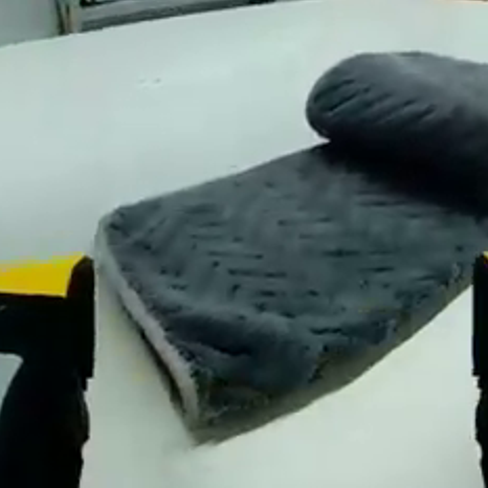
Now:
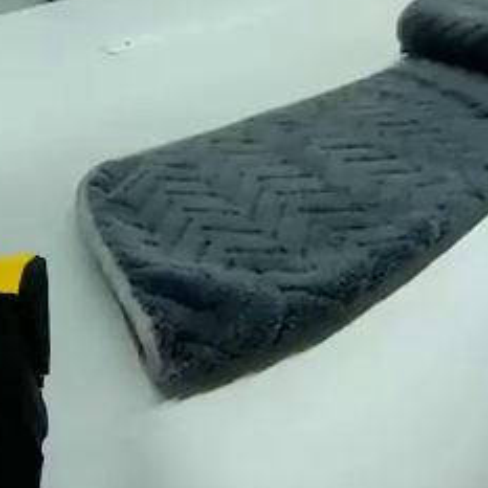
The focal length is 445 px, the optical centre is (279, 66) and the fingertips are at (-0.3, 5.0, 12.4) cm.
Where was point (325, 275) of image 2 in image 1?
[355, 317]
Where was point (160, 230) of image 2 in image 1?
[186, 274]
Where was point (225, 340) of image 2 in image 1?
[263, 383]
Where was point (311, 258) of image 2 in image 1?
[339, 301]
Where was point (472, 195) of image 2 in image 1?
[486, 237]
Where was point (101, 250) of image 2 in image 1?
[128, 294]
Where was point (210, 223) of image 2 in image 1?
[235, 267]
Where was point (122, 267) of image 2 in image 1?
[153, 312]
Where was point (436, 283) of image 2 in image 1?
[456, 322]
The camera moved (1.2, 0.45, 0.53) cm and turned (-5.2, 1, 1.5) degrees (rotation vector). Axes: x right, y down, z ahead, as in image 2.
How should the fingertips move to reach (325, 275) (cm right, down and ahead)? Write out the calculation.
Same point in image 1: (355, 317)
Lens distortion: too large to triangulate
Depth ≈ 16.6 cm
Right of the camera ≈ 1.9 cm
Down from the camera ≈ 8.5 cm
Offset = (right, down, depth) - fingertips = (1.9, 8.5, 16.6) - (-0.3, 5.0, 12.4) = (2.2, 3.5, 4.2) cm
If I closed now, would that point be between the fingertips? no
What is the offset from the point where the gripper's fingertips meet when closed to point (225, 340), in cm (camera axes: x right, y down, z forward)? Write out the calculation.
Same point in image 1: (263, 383)
Lens distortion: too large to triangulate
Depth ≈ 13.8 cm
Right of the camera ≈ -2.0 cm
Down from the camera ≈ 9.9 cm
Offset = (right, down, depth) - fingertips = (-2.0, 9.9, 13.8) - (-0.3, 5.0, 12.4) = (-1.7, 4.9, 1.4) cm
If I closed now, would that point be between the fingertips? no
